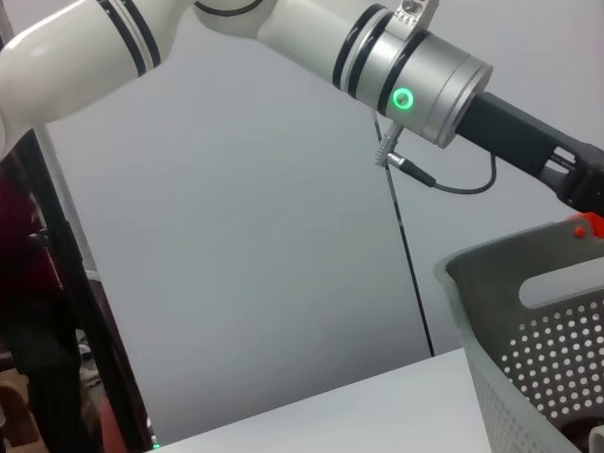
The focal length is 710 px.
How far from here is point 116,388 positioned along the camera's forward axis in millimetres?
1359

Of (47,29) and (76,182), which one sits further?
(76,182)

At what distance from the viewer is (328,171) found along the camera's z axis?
895 mm

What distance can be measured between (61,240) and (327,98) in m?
0.669

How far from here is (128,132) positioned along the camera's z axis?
0.872 m

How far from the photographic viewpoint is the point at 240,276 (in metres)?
0.916

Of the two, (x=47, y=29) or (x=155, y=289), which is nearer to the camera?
(x=47, y=29)

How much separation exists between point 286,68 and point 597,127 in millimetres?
375

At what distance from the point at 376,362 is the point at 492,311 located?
15.90 inches

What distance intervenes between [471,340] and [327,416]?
0.343m

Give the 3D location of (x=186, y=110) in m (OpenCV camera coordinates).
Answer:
(-0.140, -0.141, 0.870)

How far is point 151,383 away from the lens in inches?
37.09

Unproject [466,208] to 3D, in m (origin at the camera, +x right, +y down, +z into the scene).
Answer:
(0.210, -0.022, 0.910)

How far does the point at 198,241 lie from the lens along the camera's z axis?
2.963 feet

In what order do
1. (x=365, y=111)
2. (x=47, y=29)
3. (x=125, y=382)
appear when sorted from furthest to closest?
1. (x=125, y=382)
2. (x=365, y=111)
3. (x=47, y=29)

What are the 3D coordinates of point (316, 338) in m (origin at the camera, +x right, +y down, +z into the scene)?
(0.020, 0.150, 0.941)

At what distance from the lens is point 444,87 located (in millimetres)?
449

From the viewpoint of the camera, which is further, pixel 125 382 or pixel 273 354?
pixel 125 382

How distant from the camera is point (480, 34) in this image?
0.839 m

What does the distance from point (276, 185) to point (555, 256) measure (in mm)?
407

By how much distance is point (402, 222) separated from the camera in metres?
0.913

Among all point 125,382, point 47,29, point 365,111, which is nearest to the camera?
point 47,29

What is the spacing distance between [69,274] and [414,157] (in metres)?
0.737
